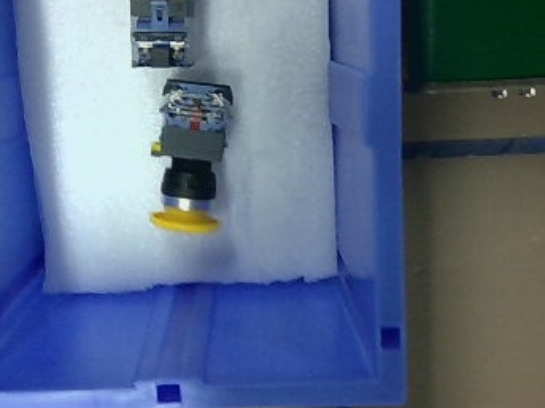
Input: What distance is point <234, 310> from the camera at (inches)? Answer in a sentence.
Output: Point <234, 310> is at a depth of 16 in.
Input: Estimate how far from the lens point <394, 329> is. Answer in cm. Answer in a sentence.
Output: Relative to the camera, point <394, 329> sits at a depth of 32 cm.
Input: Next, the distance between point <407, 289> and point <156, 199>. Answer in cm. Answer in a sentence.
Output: From point <407, 289> to point <156, 199> it is 17 cm.
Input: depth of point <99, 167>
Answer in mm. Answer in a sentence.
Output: Relative to the camera, point <99, 167> sits at a depth of 415 mm.
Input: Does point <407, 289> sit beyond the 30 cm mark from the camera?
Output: yes
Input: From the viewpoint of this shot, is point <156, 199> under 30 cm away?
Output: no
